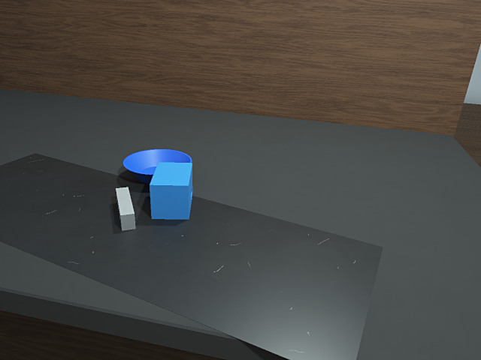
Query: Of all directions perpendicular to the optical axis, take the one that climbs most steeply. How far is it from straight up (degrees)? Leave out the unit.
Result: 25
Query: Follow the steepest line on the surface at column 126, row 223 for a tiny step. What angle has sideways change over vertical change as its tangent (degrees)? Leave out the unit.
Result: 0
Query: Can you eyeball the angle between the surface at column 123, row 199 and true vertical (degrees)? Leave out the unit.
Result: 90
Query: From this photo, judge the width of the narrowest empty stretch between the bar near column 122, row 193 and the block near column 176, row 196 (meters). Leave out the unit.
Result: 0.021
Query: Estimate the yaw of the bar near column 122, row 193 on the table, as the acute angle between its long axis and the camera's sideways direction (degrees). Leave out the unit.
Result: 70
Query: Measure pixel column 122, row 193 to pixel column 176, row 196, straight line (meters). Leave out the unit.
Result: 0.078
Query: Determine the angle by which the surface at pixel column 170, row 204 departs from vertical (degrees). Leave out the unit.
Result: 0
